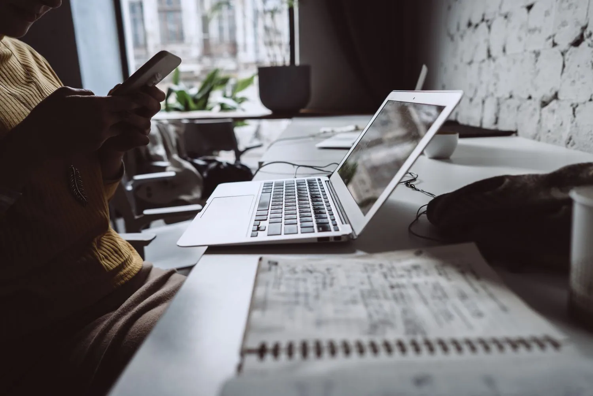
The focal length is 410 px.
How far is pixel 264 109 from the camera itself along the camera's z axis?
3.44 m

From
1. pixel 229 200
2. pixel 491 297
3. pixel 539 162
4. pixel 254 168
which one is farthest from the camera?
pixel 254 168

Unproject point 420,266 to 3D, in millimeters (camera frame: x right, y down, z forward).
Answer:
(141, 78, 465)

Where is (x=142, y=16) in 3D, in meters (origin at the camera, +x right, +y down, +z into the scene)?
(-1.49, -1.75, 3.93)

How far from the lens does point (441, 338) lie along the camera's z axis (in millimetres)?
331

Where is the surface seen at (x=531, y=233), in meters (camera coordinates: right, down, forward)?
(0.28, 0.04, 0.48)

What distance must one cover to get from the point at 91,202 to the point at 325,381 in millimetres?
640

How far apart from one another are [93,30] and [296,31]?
142cm

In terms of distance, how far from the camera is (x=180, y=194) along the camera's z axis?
2.10 meters

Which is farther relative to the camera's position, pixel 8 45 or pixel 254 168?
pixel 254 168

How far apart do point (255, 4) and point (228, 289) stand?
113 inches

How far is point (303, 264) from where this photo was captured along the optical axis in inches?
18.9

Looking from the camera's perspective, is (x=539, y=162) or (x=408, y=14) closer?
(x=539, y=162)

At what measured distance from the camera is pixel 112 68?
300cm

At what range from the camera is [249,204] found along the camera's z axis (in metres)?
0.74

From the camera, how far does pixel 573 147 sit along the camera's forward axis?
121 centimetres

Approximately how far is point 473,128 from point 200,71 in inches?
188

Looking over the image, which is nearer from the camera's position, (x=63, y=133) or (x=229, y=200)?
(x=63, y=133)

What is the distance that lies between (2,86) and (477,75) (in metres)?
1.74

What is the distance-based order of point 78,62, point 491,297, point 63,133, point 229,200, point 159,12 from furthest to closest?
point 159,12 → point 78,62 → point 229,200 → point 63,133 → point 491,297

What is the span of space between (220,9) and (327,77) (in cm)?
94

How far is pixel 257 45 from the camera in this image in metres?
3.79

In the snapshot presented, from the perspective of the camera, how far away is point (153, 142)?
2127mm
